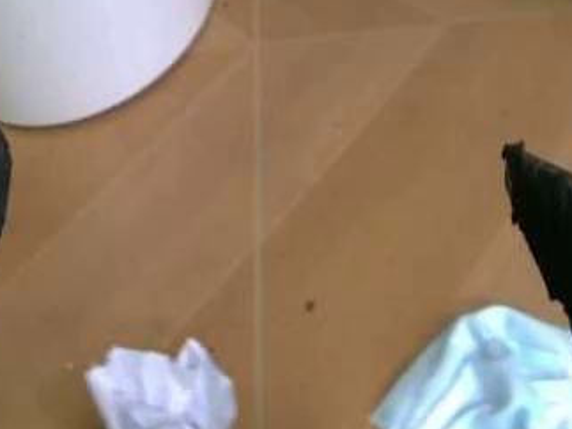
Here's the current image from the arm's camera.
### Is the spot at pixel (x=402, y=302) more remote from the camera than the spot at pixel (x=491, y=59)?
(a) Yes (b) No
(b) No

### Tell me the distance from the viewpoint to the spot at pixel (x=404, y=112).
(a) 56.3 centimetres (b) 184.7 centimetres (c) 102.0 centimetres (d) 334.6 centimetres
(a) 56.3 centimetres

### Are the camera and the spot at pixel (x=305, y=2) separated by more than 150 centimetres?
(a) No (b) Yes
(a) No

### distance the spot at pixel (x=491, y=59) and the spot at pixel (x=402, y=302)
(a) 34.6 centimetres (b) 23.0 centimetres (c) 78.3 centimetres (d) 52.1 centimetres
(b) 23.0 centimetres

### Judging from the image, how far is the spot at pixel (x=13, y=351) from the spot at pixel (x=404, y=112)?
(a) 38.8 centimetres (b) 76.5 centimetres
(a) 38.8 centimetres

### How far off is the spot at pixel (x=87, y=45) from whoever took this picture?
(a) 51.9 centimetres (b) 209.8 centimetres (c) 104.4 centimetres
(a) 51.9 centimetres

